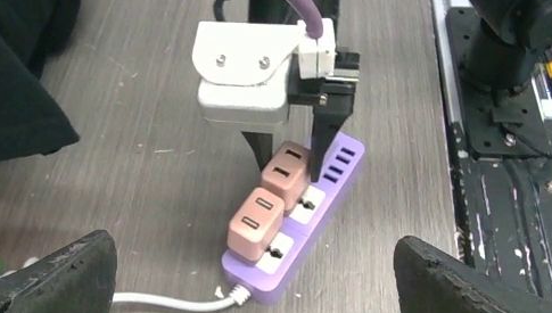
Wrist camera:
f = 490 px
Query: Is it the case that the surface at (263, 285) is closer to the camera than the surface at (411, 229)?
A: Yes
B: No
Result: A
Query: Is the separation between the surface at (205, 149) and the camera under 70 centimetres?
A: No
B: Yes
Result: B
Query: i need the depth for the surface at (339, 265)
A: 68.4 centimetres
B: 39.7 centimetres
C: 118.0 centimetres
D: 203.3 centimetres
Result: B
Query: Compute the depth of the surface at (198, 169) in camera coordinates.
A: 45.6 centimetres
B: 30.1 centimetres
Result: A
